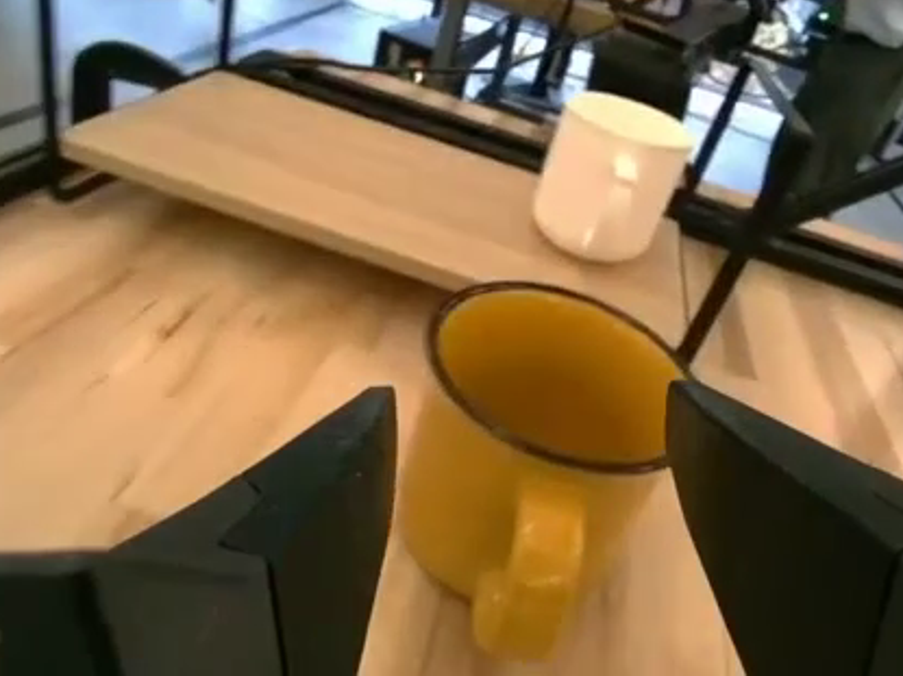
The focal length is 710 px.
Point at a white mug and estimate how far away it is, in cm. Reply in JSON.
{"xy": [623, 146], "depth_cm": 40.8}
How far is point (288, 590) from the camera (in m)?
0.061
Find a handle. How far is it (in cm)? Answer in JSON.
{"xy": [527, 592], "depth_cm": 21.9}
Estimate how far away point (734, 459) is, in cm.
8.4
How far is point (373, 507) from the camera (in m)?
0.088
